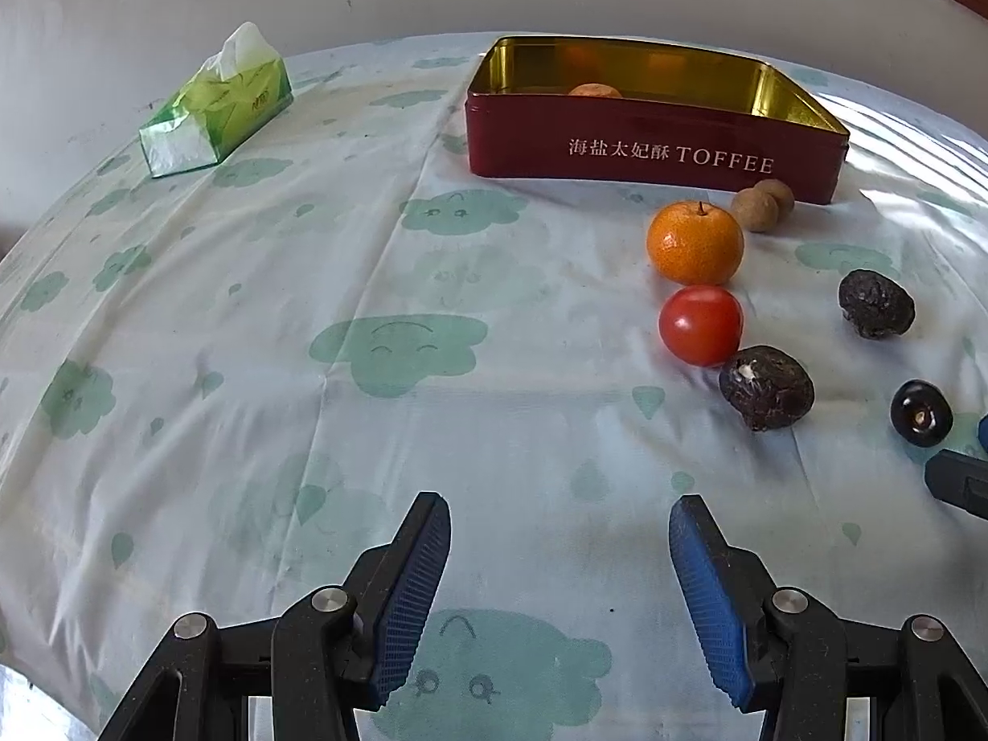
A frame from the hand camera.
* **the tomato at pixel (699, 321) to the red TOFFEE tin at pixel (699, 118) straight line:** 0.147m.
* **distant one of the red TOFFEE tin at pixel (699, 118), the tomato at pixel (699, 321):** The red TOFFEE tin.
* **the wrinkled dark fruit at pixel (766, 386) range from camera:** 0.147m.
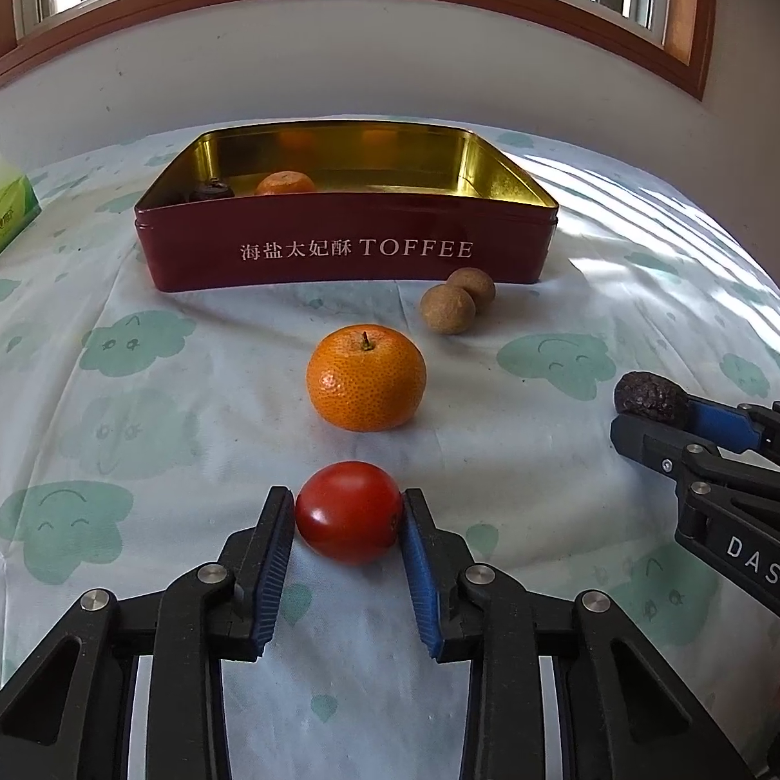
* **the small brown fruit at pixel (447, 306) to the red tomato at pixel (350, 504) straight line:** 0.104m.
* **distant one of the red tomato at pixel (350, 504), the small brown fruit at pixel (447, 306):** The small brown fruit.
